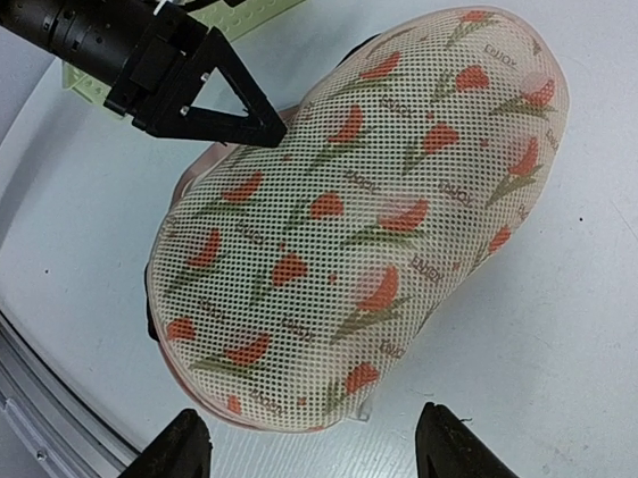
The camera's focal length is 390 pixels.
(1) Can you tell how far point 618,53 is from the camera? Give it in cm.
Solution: Point 618,53 sits about 26.3 cm away.
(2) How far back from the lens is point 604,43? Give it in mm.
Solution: The camera is 270 mm from point 604,43.
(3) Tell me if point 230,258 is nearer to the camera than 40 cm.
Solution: Yes.
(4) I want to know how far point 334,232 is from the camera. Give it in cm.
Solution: Around 22.4 cm.
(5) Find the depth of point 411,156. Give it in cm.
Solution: Its depth is about 22.0 cm.
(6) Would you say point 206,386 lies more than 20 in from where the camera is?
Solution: No.
